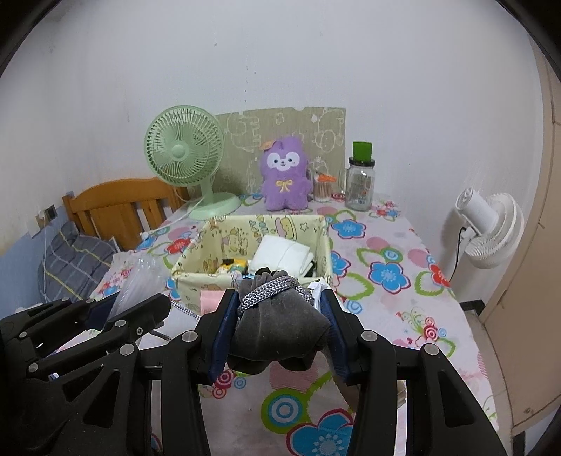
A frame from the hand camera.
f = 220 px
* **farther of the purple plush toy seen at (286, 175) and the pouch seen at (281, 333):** the purple plush toy
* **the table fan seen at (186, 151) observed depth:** 0.440 meters
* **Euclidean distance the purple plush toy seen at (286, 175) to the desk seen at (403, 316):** 0.437 meters
